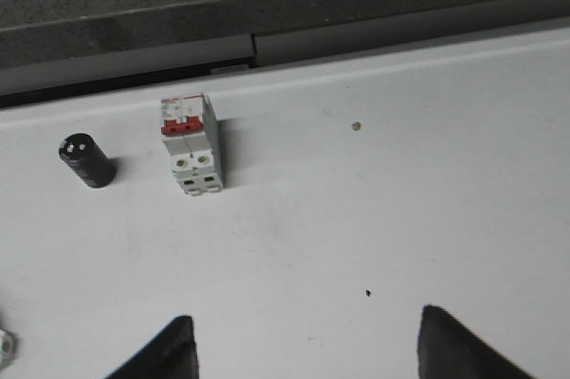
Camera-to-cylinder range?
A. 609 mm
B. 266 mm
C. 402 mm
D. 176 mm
C.

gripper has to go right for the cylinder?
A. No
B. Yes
A.

